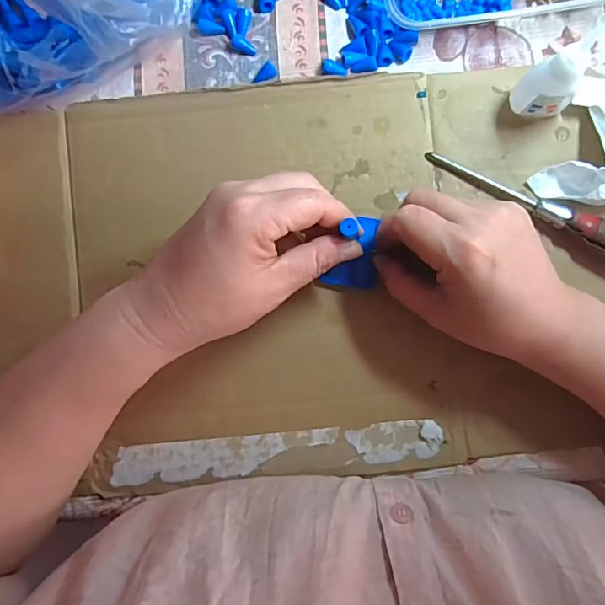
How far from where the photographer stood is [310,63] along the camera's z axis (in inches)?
12.20

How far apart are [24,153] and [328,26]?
21.3cm

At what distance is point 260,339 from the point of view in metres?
0.304

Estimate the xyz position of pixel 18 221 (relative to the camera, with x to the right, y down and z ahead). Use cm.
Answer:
(-17.8, -5.4, 32.8)

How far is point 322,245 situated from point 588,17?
0.241 metres

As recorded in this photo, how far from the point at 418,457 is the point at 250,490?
4.09 inches

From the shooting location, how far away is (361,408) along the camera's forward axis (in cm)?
30.7

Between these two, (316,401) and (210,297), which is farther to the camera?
(316,401)

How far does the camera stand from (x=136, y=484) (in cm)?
32.5

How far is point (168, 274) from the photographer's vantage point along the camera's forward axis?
240mm

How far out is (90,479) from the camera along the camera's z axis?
12.96 inches

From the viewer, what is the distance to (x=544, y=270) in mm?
247

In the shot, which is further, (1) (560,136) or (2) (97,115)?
(2) (97,115)

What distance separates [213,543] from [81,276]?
7.28 inches

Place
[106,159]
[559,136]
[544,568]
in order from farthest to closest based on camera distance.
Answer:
[106,159] → [559,136] → [544,568]

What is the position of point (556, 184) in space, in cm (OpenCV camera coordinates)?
(16.2, -7.5, 28.5)

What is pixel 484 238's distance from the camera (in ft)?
0.752

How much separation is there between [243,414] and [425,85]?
239 millimetres

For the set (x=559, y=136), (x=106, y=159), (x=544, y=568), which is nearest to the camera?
(x=544, y=568)

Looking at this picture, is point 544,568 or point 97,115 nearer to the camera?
point 544,568

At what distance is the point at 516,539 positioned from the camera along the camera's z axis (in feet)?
0.748

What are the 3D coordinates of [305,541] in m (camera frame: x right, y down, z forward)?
(0.004, 0.111, 0.238)

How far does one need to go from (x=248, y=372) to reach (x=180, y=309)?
0.270ft
